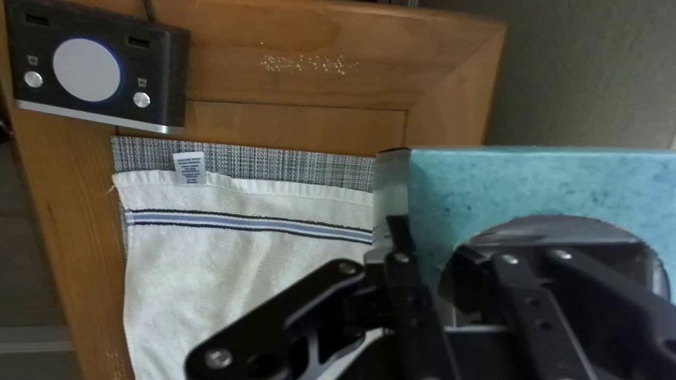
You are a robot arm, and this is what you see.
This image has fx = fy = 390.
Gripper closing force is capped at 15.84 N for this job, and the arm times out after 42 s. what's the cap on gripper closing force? 15.84 N
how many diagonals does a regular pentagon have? Five diagonals
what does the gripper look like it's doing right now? It seems to be handling a teal boxy object.
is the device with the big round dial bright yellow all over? No, its body is black with silver-grey parts.
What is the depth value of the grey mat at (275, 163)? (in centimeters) About 35.9 cm.
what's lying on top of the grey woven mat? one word Towel
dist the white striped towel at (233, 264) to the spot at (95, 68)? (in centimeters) About 21.6 cm apart.
